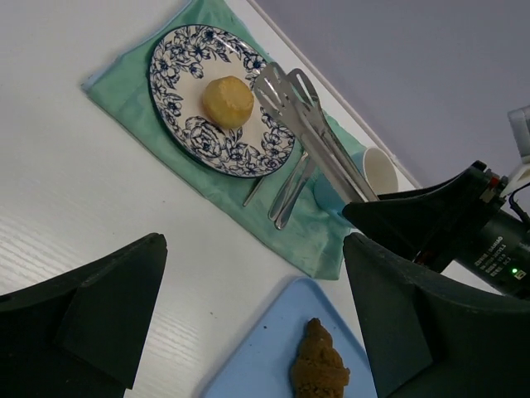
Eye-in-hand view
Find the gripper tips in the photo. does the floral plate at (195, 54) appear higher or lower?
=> higher
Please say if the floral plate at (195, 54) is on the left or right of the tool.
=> left
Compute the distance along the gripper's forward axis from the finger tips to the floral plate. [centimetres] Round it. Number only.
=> 33
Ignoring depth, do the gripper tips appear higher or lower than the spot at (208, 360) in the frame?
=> higher
